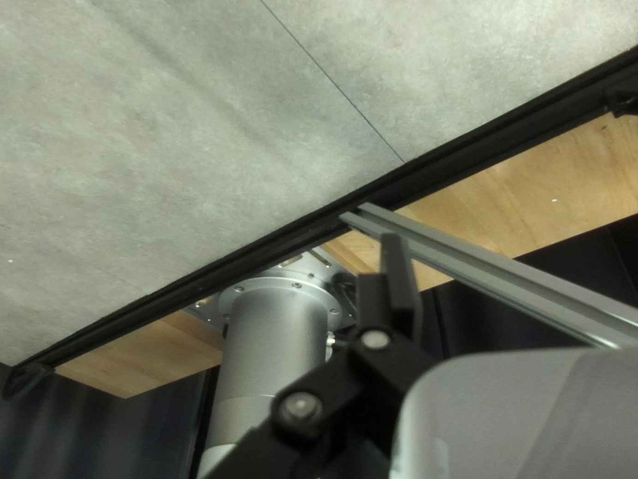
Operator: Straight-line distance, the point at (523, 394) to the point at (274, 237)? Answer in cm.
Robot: Around 33 cm
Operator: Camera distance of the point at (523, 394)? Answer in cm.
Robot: Around 7 cm
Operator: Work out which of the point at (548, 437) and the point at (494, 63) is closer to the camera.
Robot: The point at (548, 437)
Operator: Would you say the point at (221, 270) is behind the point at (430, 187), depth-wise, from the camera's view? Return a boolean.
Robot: True
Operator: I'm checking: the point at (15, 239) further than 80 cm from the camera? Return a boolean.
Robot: False
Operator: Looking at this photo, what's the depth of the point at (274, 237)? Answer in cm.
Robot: Around 40 cm
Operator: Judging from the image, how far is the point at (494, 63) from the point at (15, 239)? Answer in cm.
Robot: Around 41 cm
